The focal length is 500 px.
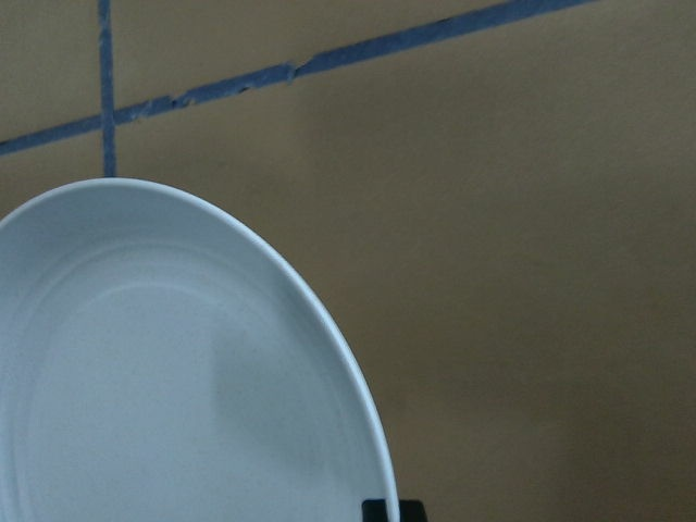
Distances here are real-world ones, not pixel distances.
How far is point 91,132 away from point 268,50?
131 millimetres

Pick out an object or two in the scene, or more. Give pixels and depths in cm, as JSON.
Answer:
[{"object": "blue plate", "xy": [164, 380], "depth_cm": 19.0}]

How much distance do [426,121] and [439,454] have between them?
0.15 m

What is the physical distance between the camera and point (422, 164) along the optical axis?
23.9 centimetres

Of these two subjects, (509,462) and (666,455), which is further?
(509,462)

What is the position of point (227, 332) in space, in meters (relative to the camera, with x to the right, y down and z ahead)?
(-0.044, 0.026, 0.181)

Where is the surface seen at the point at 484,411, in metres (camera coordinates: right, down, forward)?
(0.060, 0.067, 0.223)

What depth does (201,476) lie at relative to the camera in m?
0.18

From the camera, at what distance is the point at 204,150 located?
28.4 cm

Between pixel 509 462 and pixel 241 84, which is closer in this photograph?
pixel 509 462

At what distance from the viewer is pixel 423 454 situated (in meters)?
0.23

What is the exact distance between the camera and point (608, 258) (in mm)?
209

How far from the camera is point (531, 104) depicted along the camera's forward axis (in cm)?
22.3

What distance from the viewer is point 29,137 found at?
0.34m

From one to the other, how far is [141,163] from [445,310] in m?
0.20

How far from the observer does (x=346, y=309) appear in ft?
0.82

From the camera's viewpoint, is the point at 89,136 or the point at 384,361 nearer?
the point at 384,361

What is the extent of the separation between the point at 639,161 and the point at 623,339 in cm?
7.4
